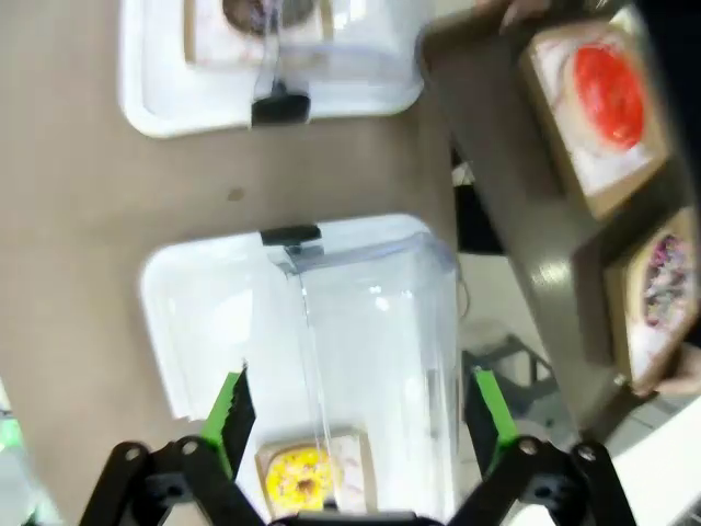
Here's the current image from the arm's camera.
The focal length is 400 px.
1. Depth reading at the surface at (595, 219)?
285 mm.
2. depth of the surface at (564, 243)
283 mm.
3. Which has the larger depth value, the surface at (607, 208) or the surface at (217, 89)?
The surface at (217, 89).
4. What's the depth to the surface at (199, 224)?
377 mm.
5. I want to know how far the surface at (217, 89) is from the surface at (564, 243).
343 mm.
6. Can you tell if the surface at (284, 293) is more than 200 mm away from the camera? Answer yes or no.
Yes.
